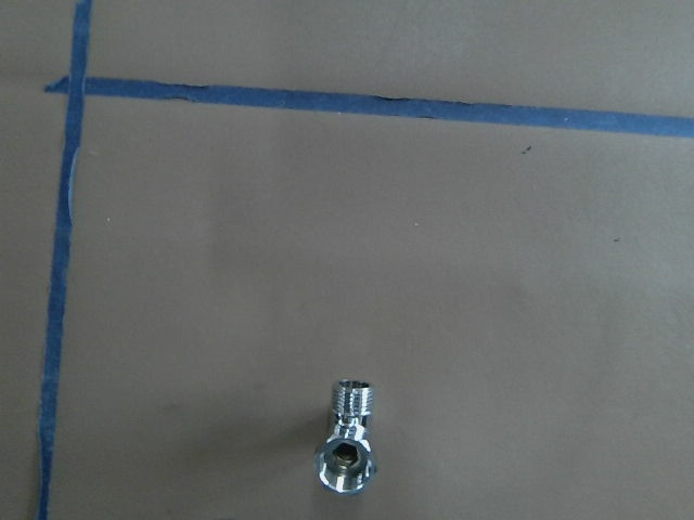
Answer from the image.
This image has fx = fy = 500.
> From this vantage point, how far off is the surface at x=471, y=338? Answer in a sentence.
From the viewpoint of this photo, the surface at x=471, y=338 is 27.3 cm away.
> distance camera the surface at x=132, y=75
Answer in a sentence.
The surface at x=132, y=75 has a depth from the camera of 28.4 cm.
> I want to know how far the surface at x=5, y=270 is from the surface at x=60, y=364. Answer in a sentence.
The segment joining the surface at x=5, y=270 and the surface at x=60, y=364 has a length of 6.3 cm.
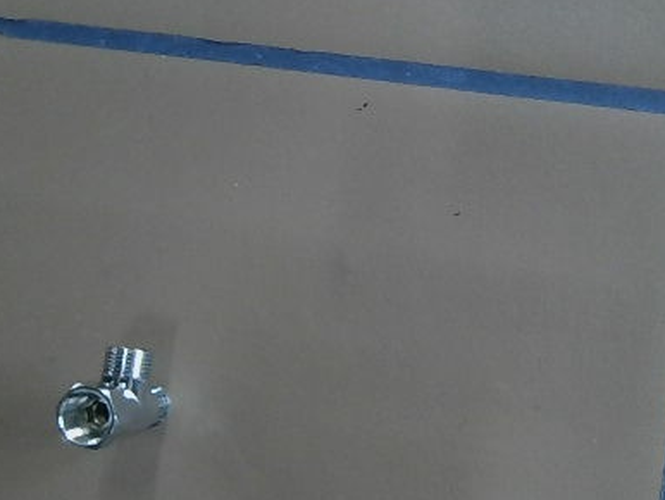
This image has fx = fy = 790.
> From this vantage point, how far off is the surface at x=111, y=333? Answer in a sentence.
From the viewpoint of this photo, the surface at x=111, y=333 is 38.1 cm away.
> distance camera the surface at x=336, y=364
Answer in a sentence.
The surface at x=336, y=364 has a depth from the camera of 35.9 cm.
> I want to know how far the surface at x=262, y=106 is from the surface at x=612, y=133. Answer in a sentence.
The segment joining the surface at x=262, y=106 and the surface at x=612, y=133 has a length of 15.9 cm.
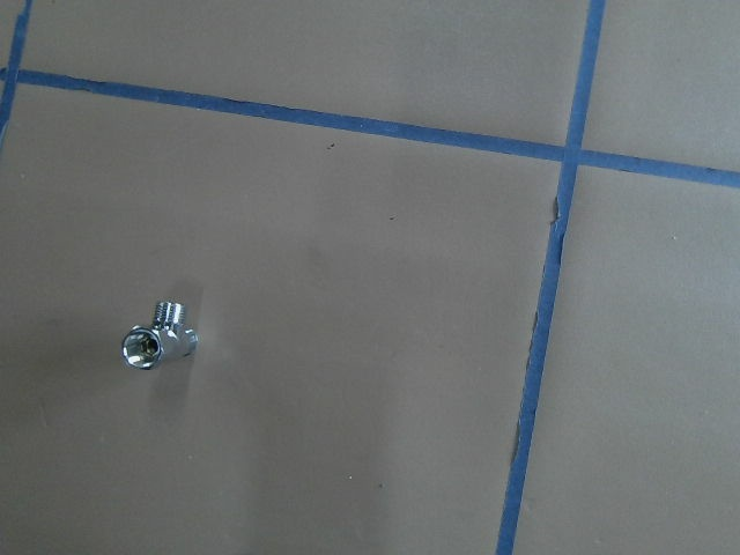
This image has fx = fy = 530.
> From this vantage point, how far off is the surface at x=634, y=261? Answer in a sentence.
From the viewpoint of this photo, the surface at x=634, y=261 is 35.2 cm away.
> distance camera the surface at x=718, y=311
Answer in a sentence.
The surface at x=718, y=311 has a depth from the camera of 34.7 cm.
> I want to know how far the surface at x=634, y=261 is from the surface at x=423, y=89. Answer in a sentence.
The segment joining the surface at x=634, y=261 and the surface at x=423, y=89 has a length of 18.2 cm.
